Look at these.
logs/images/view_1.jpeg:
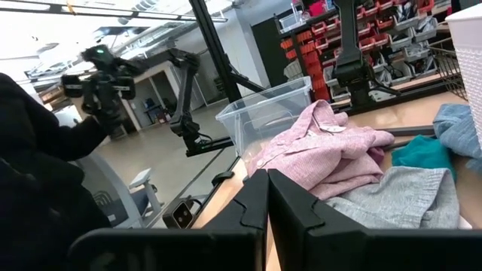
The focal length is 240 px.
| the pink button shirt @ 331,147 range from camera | 36 centimeters |
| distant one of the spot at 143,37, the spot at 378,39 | the spot at 143,37 |
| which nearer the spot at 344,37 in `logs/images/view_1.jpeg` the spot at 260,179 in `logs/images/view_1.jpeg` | the spot at 260,179 in `logs/images/view_1.jpeg` |
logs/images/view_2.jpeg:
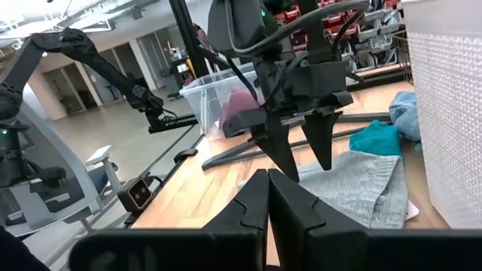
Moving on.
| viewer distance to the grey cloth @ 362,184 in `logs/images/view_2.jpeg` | 31 centimeters |
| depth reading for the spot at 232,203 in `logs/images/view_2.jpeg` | 7 centimeters |
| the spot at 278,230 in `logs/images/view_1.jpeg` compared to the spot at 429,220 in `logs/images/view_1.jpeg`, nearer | the spot at 278,230 in `logs/images/view_1.jpeg` |
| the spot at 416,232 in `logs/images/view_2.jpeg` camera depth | 3 centimeters |
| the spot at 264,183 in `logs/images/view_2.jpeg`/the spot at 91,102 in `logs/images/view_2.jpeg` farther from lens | the spot at 91,102 in `logs/images/view_2.jpeg` |
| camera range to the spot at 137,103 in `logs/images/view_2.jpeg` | 88 centimeters |
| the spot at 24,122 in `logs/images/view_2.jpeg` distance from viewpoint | 121 centimeters |
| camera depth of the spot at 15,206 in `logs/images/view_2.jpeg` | 132 centimeters |
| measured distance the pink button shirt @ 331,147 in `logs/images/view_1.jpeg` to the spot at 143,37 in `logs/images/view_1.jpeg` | 579 centimeters |
